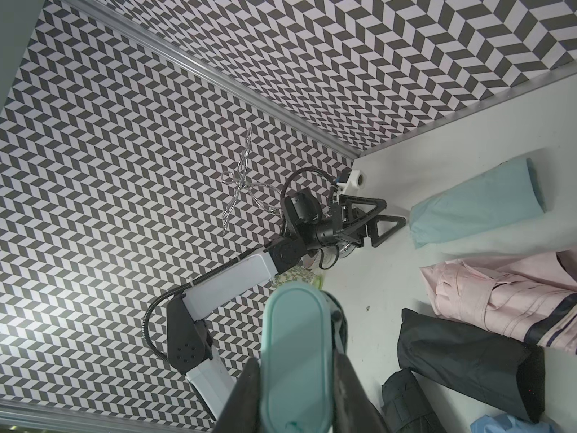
the point at x=136, y=261/the point at x=556, y=63 closer to camera: point at x=556, y=63
farther target (the point at x=551, y=173, the point at x=361, y=93): point at x=361, y=93
the point at x=495, y=306 range from camera (inches): 10.1
farthest of the point at x=181, y=363 and the point at x=375, y=253: point at x=375, y=253
the point at x=375, y=253 to the point at x=556, y=63 dist (inches): 14.2
